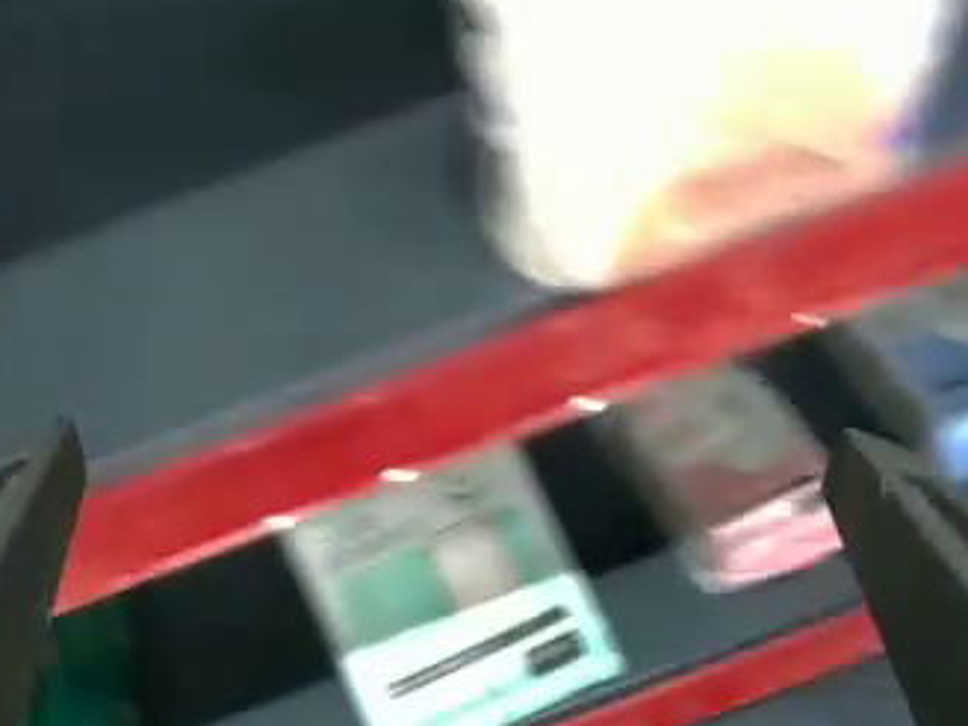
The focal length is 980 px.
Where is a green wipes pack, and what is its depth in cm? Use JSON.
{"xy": [444, 585], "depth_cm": 65.2}
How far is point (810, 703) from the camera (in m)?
1.002
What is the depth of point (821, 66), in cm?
30.5
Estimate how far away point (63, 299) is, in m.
0.406
